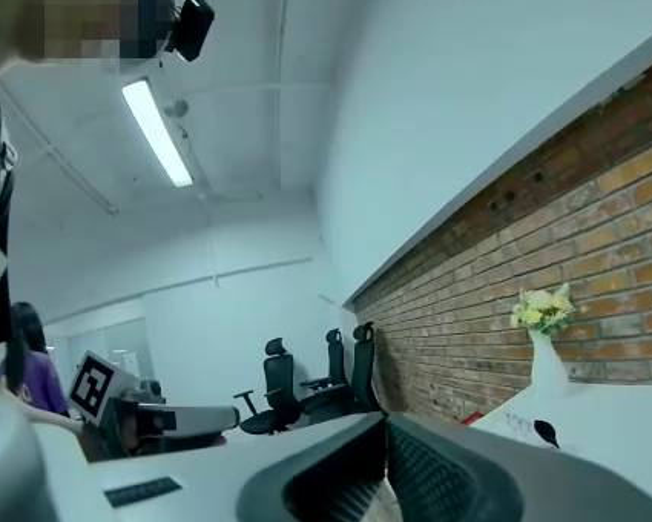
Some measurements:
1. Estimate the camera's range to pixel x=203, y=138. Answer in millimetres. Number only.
2214
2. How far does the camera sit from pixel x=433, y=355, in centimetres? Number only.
115.0
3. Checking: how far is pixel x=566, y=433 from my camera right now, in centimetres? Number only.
21.9
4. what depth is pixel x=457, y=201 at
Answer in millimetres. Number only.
726
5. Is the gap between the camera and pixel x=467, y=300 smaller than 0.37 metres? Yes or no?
no
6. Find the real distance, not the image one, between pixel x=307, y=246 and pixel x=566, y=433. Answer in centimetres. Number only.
295.5
